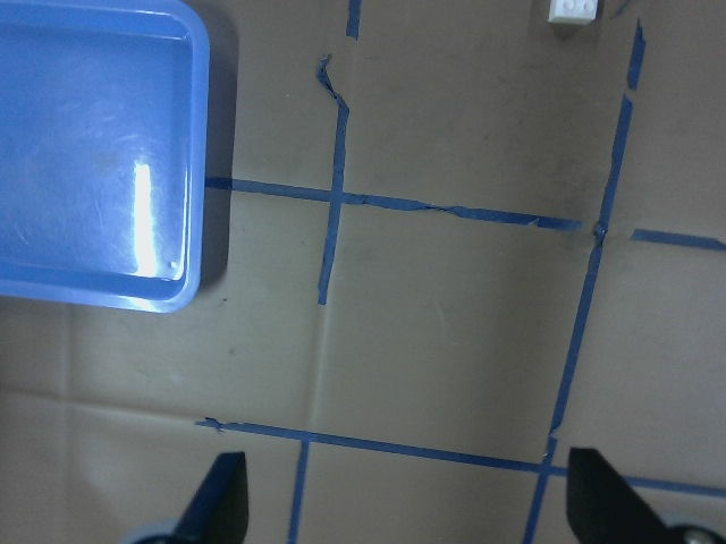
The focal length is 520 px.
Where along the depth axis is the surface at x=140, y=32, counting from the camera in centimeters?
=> 44.8
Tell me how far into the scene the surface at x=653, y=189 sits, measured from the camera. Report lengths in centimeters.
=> 45.8
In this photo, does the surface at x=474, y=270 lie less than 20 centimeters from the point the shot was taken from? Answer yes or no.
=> no
